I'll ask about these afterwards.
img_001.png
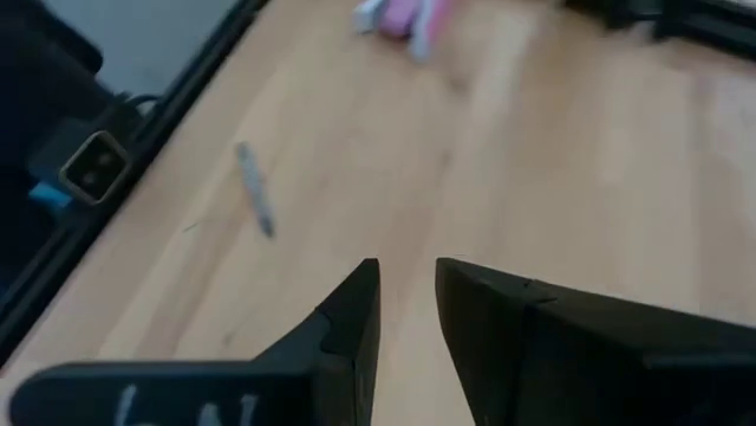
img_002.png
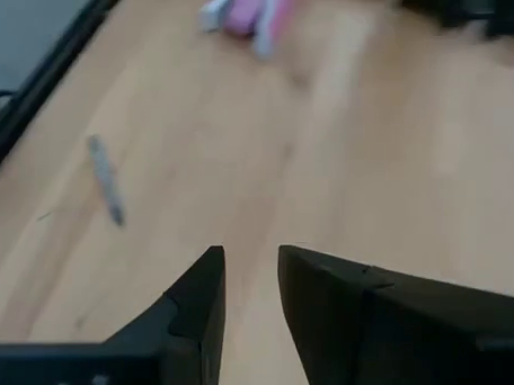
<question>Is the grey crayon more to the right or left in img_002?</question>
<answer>left</answer>
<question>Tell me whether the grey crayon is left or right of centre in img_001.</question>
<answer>left</answer>
